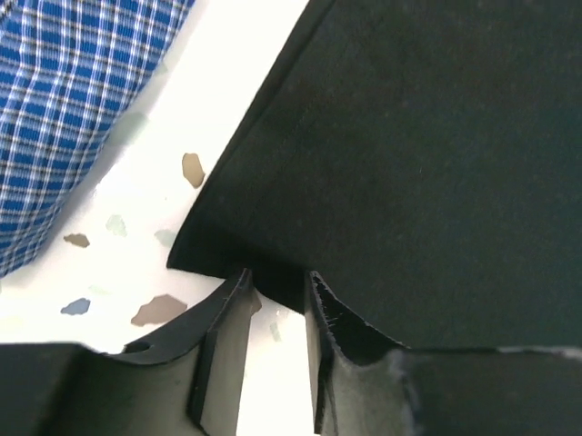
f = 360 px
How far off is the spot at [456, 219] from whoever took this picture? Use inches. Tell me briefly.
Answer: Looking through the camera, the spot at [456, 219] is about 6.5 inches away.
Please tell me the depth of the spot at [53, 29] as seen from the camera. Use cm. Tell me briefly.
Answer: Looking through the camera, the spot at [53, 29] is about 9.7 centimeters away.
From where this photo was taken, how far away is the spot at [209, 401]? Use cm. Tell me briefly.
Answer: The spot at [209, 401] has a depth from the camera of 7.1 centimeters.
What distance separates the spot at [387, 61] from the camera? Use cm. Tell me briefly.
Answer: The spot at [387, 61] has a depth from the camera of 14.2 centimeters.
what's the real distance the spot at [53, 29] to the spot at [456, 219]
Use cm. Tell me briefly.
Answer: Between the spot at [53, 29] and the spot at [456, 219], the distance is 16.5 centimeters.
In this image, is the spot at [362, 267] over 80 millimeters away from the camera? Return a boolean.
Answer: True
